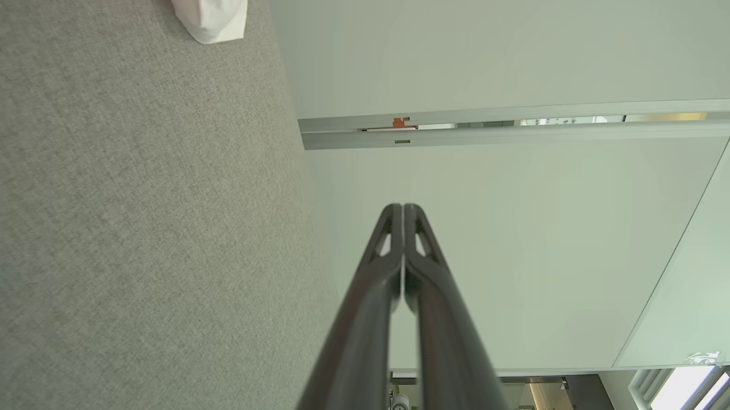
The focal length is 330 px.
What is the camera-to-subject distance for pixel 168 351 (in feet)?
0.660

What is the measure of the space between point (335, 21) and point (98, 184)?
0.594m

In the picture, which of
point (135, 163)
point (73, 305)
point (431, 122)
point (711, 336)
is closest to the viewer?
point (73, 305)

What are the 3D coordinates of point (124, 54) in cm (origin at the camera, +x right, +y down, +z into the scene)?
(-12.5, -7.9, 17.2)

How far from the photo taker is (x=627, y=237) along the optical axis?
0.814 meters

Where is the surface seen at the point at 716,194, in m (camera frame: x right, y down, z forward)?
(0.870, -0.026, 0.719)

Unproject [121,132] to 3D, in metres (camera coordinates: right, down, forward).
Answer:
(-0.125, -0.037, 0.172)

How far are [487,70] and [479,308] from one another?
71.6 cm

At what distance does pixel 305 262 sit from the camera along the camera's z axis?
0.421 meters

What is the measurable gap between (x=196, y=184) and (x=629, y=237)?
1.013m

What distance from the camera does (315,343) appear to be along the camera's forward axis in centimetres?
44.2

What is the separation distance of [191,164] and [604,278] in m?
1.083

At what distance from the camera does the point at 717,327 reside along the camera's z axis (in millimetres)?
959

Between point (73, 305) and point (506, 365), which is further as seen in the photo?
point (506, 365)

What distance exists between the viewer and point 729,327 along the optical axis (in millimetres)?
947

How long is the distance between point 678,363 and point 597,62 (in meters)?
1.170

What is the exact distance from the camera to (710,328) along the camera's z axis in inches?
38.04

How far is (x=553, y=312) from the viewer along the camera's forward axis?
99.1 cm

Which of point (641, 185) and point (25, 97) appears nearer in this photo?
point (25, 97)

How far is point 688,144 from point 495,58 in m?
0.493

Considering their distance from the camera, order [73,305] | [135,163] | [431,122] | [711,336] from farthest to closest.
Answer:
[711,336]
[431,122]
[135,163]
[73,305]

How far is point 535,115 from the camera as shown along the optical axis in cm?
68.1

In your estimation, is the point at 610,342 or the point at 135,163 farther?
the point at 610,342
